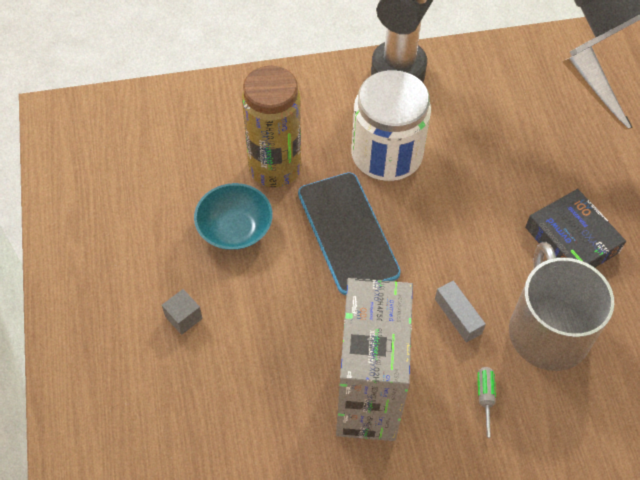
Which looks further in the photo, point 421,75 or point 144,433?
point 421,75

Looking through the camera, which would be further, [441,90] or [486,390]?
[441,90]

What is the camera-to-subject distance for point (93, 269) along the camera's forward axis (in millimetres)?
1008

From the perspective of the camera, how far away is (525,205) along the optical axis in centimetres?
105.8

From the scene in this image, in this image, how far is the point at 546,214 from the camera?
1019 millimetres

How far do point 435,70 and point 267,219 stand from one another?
0.32m

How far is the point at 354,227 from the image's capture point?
103.1 centimetres

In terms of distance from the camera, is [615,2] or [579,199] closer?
[615,2]

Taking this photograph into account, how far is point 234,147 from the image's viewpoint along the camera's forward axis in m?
1.10

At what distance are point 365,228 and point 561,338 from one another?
0.849 ft

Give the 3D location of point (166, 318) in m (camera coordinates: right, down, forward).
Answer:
(-0.166, 0.085, 0.978)

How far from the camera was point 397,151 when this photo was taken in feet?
3.34

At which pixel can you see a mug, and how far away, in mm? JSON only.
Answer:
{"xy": [562, 307], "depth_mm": 985}

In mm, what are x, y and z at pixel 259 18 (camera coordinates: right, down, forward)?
(-168, -616, 2512)

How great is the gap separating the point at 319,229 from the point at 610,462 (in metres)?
0.39

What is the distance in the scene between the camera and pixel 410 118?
38.88 inches

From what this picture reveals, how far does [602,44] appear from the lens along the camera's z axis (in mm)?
1191

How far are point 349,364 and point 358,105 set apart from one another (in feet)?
1.11
